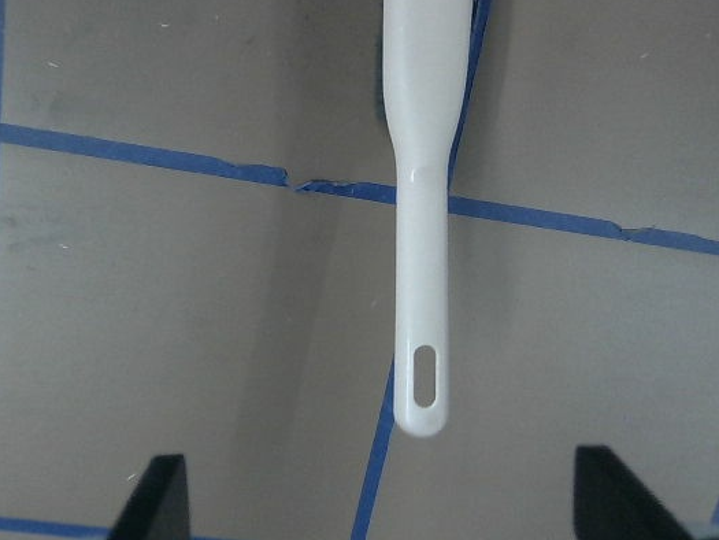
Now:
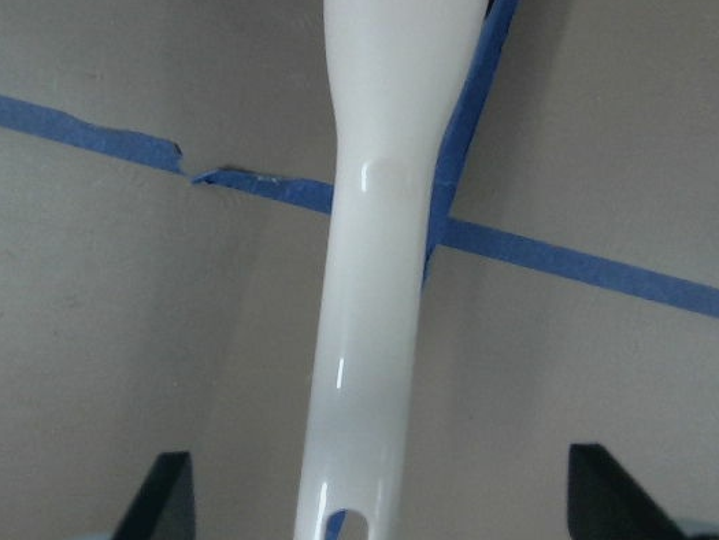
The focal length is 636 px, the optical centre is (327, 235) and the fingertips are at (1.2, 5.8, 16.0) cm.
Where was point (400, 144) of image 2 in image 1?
[430, 159]
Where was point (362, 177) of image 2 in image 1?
[412, 178]
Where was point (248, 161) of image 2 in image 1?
[328, 174]
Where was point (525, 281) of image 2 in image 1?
[497, 229]
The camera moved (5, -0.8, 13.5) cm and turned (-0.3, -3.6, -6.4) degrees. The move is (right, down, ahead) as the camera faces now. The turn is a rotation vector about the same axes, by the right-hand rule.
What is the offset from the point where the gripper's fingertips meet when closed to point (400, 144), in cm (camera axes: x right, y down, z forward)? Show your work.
Match in image 1: (430, 159)
Lens distortion: small
With the camera's turn undone = (430, 159) rotated by (0.3, 3.6, 6.4) degrees = (480, 169)
Shift in x = 480 - 400 = 80 px
Pixels from centre = 480 - 327 = 153 px
Depth = (focal length · move right - pixels from centre · move ahead) / shift = (636 · 5 - 153 · 13.5) / 80 = (3180 - 2065.5) / 80 = 1114.5 / 80 = 13.9 cm
Right of the camera = (x - centre x) · depth / focal length = (400 - 327) · 13.9 / 636 = 1.6 cm
Down from the camera = (y - centre y) · depth / focal length = (144 - 235) · 13.9 / 636 = -2.0 cm
From the fingertips = (right, down, depth) - fingertips = (1.6, -2.0, 13.9) - (1.2, 5.8, 16.0) = (0.4, -7.8, -2.1) cm
Between the fingers? no
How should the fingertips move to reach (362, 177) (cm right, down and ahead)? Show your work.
Match in image 1: (412, 178)
Lens distortion: small
With the camera's turn undone = (412, 178) rotated by (0.3, 3.6, 6.4) degrees = (459, 186)
Shift in x = 459 - 362 = 97 px
Pixels from centre = 459 - 327 = 132 px
Depth = (focal length · move right - pixels from centre · move ahead) / shift = (636 · 5 - 132 · 13.5) / 97 = (3180 - 1782) / 97 = 1398 / 97 = 14.4 cm
Right of the camera = (x - centre x) · depth / focal length = (362 - 327) · 14.4 / 636 = 0.8 cm
Down from the camera = (y - centre y) · depth / focal length = (177 - 235) · 14.4 / 636 = -1.3 cm
From the fingertips = (right, down, depth) - fingertips = (0.8, -1.3, 14.4) - (1.2, 5.8, 16.0) = (-0.4, -7.1, -1.6) cm
Between the fingers? no
